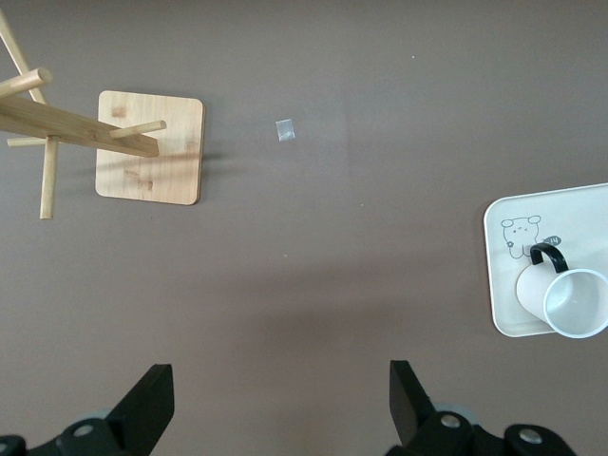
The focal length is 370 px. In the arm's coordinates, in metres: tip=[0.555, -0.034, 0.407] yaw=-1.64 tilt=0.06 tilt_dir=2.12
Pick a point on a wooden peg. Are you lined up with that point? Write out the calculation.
Wooden peg: pixel (157, 125)
Where the gripper would land: (314, 239)
Error right in the image ≈ -0.173 m
Error up in the image ≈ 0.153 m
Image right, in the arm's axes = (cos(yaw), sin(yaw)) = (cos(-1.64), sin(-1.64)) = (-0.069, -0.998)
Image up, in the arm's axes = (-sin(yaw), cos(yaw)) = (0.998, -0.069)
Move = error right × image right + error up × image up = -0.173 × (-0.069, -0.998) + 0.153 × (0.998, -0.069) = (0.165, 0.162) m
Target = tip + move = (0.555, -0.034) + (0.165, 0.162) = (0.720, 0.128) m
Distance to move = √(0.165² + 0.162²) = 0.231 m
Lined up (within 0.02 m)? 0.231 ≥ 0.02, so no
